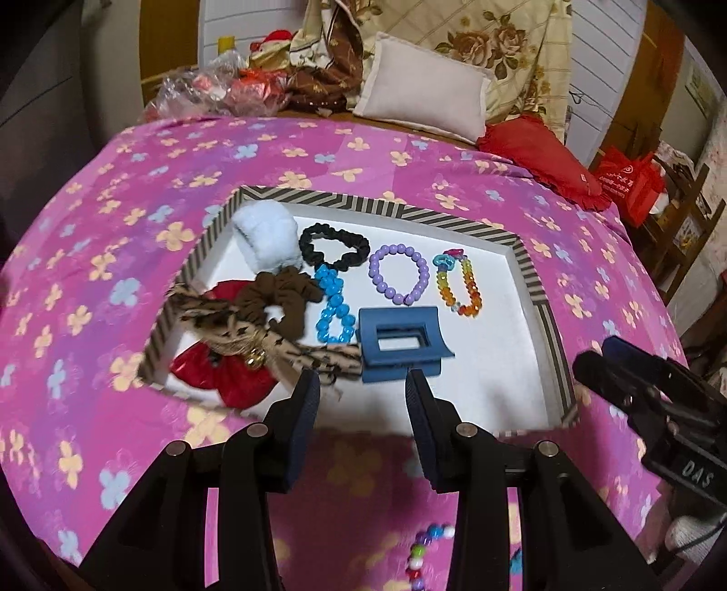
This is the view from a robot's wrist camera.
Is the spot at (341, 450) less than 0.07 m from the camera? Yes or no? No.
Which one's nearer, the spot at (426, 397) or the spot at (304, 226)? The spot at (426, 397).
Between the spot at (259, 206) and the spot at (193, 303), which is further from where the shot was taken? The spot at (259, 206).
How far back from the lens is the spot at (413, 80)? ~0.628 m.
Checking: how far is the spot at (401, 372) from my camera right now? ~0.201 m.
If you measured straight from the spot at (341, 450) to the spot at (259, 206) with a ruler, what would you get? ~0.217 m.
